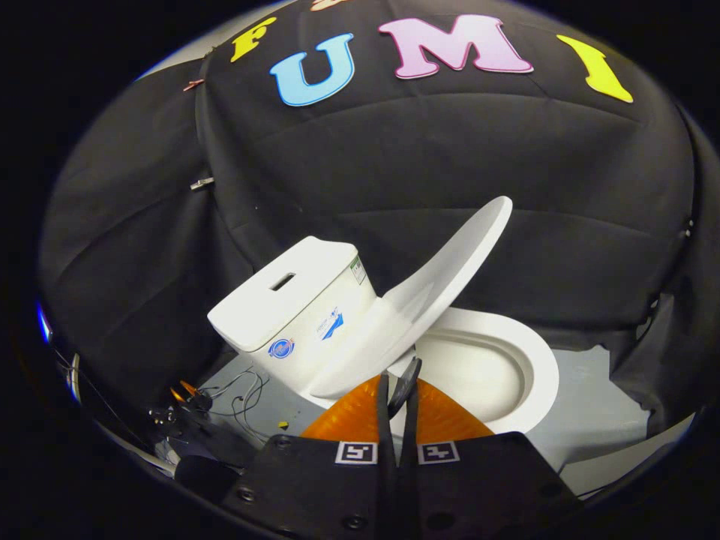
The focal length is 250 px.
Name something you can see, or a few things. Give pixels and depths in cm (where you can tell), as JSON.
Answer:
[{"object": "grey floor", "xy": [587, 409]}, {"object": "black cloth wall", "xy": [376, 164], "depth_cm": 64.5}, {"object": "tank", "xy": [286, 296], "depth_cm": 45.1}]

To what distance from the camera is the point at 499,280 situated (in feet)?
2.196

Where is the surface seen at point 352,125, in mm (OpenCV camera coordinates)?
(-42, -480, 599)

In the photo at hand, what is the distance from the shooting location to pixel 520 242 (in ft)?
1.864

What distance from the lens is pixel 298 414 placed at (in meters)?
0.688

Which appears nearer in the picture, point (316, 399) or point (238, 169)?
point (316, 399)

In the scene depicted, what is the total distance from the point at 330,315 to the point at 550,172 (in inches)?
25.68

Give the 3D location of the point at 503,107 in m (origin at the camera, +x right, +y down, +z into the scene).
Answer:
(0.315, -0.458, 0.382)

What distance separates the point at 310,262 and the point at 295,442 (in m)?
0.510

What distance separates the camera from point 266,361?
36.8cm

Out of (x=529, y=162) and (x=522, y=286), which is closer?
(x=529, y=162)

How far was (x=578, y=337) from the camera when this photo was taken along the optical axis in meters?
0.568

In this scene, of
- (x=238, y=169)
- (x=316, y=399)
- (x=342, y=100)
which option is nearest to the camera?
(x=316, y=399)

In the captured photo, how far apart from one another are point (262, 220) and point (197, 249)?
13.62 inches

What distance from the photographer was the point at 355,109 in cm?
56.4

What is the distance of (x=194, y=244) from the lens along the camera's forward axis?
0.926 metres

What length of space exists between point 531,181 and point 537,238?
0.186 meters

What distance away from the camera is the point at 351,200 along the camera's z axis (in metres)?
0.758
